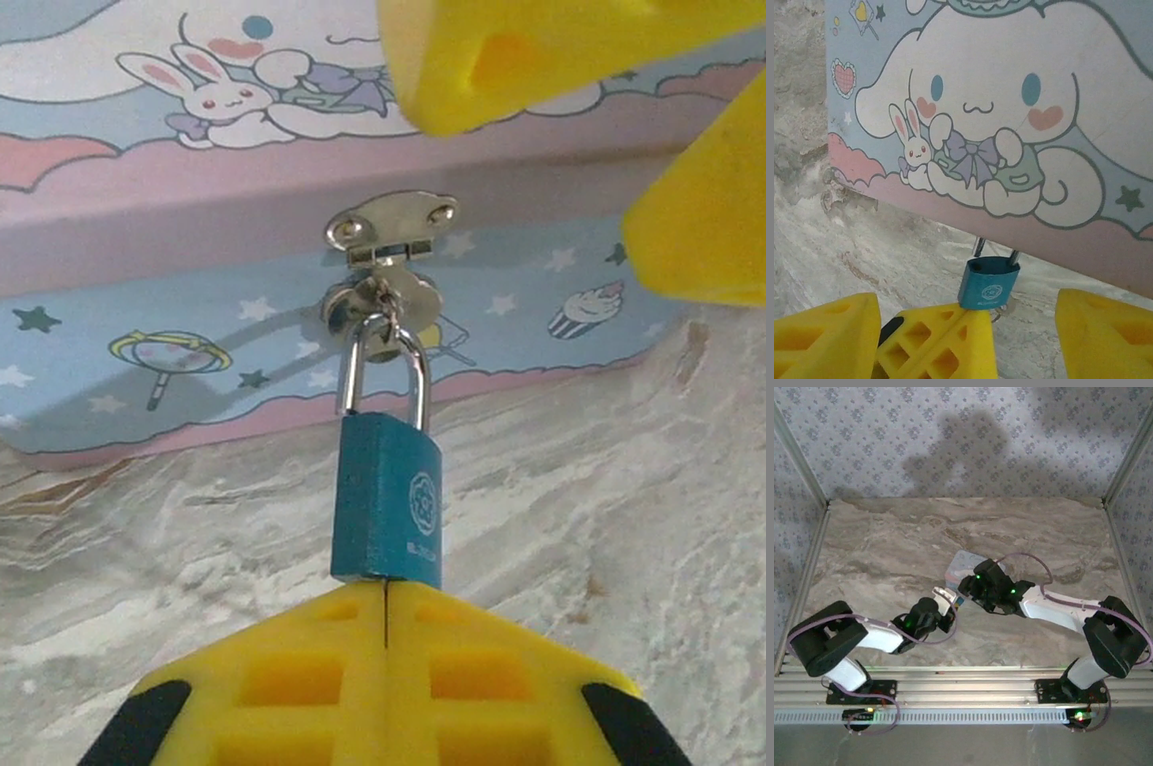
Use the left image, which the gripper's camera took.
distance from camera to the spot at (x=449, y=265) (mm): 117
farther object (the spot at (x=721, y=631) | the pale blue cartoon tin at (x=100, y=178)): spot at (x=721, y=631)
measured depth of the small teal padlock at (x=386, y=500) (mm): 91
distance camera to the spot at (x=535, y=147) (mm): 101
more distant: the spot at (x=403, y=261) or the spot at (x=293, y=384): spot at (x=293, y=384)
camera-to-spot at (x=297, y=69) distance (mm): 107
